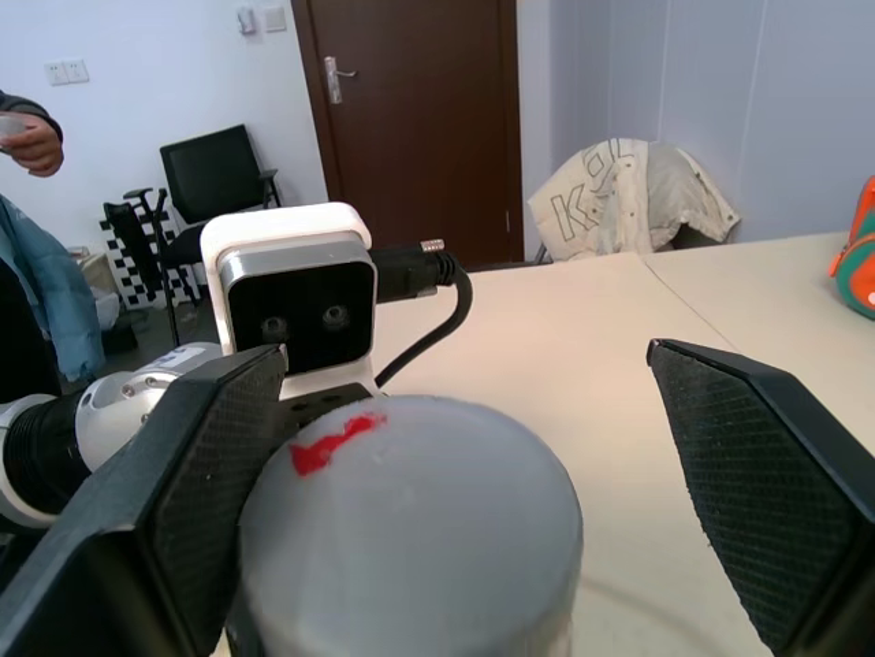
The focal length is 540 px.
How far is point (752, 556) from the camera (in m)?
0.07
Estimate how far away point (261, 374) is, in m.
0.08
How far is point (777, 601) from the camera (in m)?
0.07
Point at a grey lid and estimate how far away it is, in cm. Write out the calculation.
Location: (427, 537)
Endpoints: (241, 526), (581, 526)
Span in the image = 581 − 241 = 340 px
Real span ≈ 4.6 cm
Distance from the camera = focal length × real span / span in the image = 540 × 4.6 / 340 = 7.3 cm
